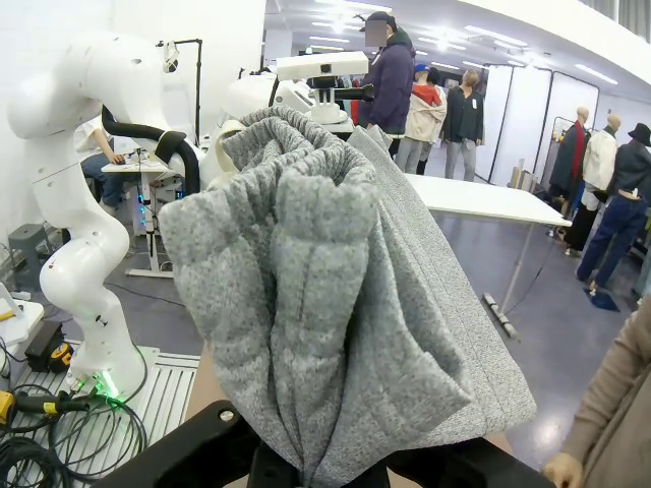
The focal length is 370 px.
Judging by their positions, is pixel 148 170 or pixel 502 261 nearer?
pixel 148 170

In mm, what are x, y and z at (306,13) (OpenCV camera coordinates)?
(-305, -3920, 5129)

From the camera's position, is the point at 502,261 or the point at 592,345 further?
the point at 502,261

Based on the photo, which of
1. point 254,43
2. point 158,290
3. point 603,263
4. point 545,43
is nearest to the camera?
point 158,290

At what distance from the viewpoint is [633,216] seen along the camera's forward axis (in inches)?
93.28

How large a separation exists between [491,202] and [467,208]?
0.924 feet

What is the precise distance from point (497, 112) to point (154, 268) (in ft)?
18.32

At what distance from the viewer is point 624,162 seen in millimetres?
2566

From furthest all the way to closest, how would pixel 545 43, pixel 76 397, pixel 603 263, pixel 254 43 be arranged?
1. pixel 545 43
2. pixel 254 43
3. pixel 603 263
4. pixel 76 397

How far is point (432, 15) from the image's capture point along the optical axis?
14.117 feet

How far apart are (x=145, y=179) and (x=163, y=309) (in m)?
0.84

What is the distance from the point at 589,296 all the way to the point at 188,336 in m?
3.29

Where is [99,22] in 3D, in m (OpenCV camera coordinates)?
(-2.252, -2.307, 2.654)

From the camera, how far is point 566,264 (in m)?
3.30

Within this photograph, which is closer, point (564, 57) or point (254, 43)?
point (254, 43)

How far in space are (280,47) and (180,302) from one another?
18.252 feet

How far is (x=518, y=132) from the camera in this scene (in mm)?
4945

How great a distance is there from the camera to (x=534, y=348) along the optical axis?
2.13 metres

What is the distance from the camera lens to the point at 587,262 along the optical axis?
2897 mm

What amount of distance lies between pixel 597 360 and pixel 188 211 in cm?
282.2

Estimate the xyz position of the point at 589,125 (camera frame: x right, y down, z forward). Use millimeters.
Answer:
(3765, -1840, 4088)

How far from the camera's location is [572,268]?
323.4 centimetres

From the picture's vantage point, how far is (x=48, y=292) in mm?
529
